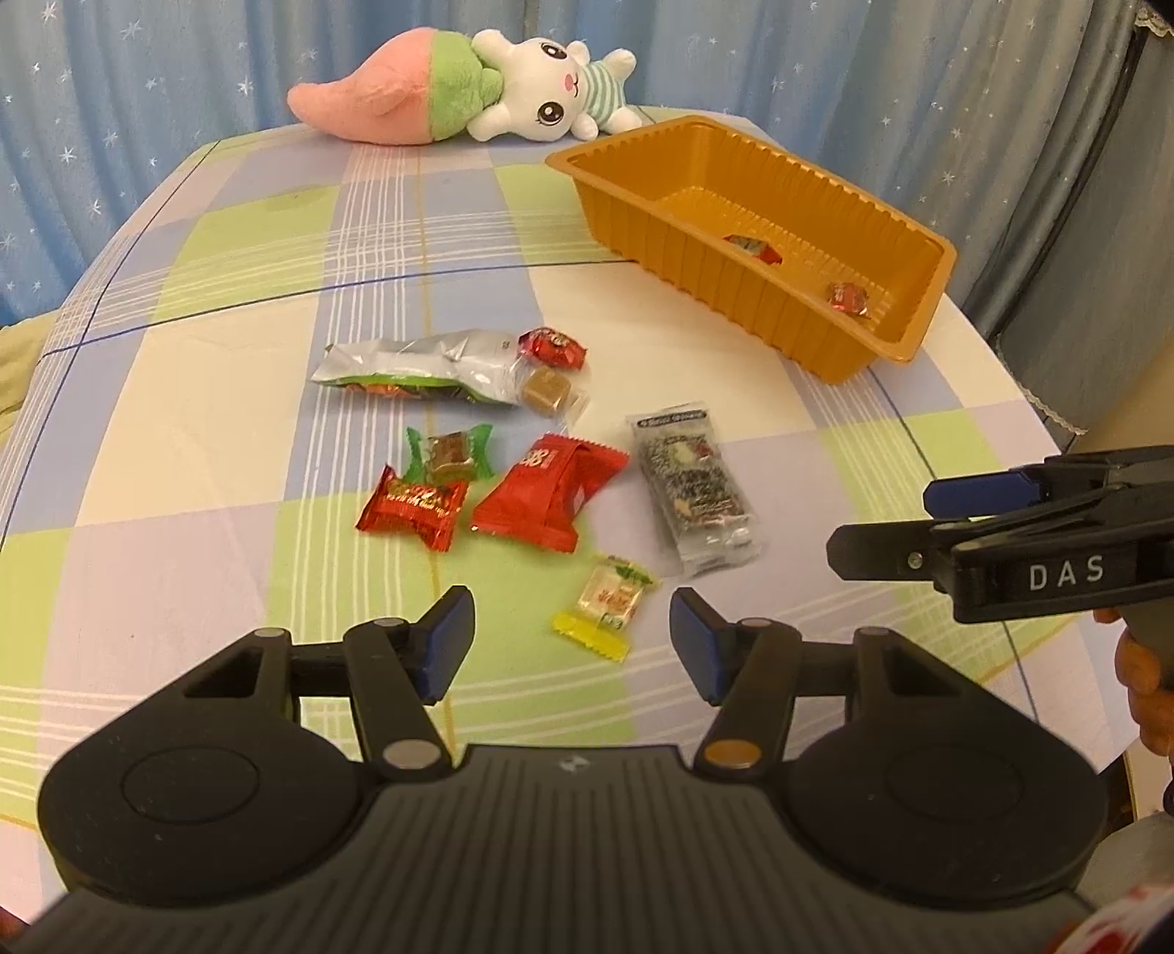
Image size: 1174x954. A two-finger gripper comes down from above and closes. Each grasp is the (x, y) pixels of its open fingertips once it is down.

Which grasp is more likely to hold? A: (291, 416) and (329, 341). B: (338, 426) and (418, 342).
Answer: B

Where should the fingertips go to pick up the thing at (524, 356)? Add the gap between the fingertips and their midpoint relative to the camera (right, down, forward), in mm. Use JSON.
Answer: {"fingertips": [[446, 440], [469, 326]], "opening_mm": 87, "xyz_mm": [-63, -48, 292]}

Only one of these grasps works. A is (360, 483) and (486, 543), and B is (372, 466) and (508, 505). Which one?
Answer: A

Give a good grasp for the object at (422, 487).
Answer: [[354, 499], [504, 456]]

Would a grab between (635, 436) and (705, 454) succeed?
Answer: No

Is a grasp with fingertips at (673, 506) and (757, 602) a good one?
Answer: No

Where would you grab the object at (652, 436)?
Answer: [[608, 519], [759, 483]]

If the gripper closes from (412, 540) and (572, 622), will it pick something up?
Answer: No

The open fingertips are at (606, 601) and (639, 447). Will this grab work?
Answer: No

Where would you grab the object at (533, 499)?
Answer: [[500, 467], [604, 519]]

